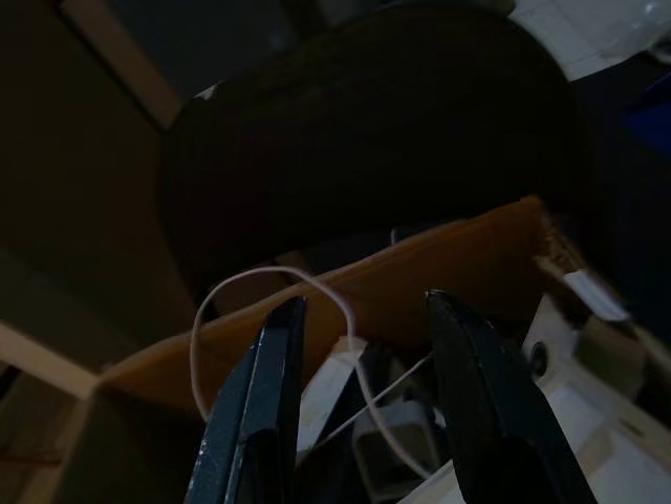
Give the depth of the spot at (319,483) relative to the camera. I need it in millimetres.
Around 274 mm.
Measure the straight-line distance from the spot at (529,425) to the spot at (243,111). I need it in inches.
Around 13.9 in.
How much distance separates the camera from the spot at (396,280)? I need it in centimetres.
Around 34.3 cm.
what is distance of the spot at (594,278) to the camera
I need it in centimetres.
Around 25.5 cm.
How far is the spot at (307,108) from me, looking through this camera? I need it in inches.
Around 13.9 in.
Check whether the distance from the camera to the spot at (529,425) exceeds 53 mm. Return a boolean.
True
